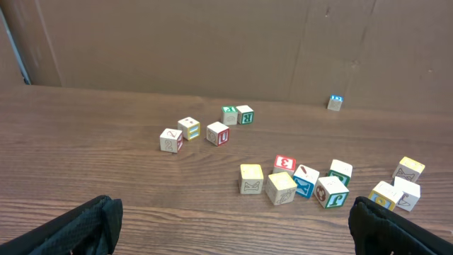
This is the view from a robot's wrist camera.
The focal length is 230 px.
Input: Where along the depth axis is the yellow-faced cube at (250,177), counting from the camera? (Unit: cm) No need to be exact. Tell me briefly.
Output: The yellow-faced cube at (250,177) sits about 31 centimetres away.
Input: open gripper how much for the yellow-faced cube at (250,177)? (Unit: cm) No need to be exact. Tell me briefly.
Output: Around 3 centimetres, I'd say.
